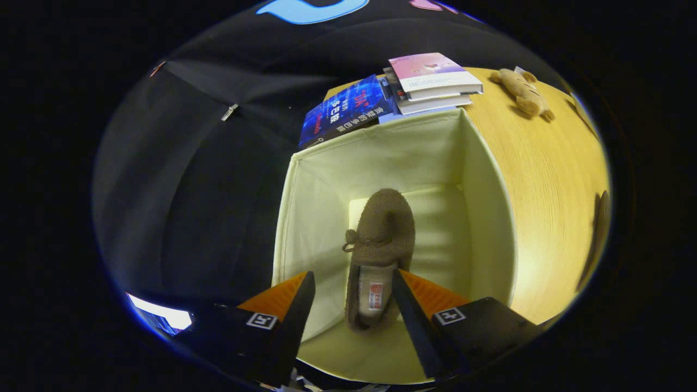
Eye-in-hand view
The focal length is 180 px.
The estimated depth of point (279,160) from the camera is 81.1 cm.
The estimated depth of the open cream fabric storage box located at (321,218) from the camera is 22.8 cm.
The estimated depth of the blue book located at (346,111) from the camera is 35.5 cm.
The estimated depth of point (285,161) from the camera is 83.5 cm.
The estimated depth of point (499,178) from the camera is 8.9 cm.
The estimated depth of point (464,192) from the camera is 21.9 cm.
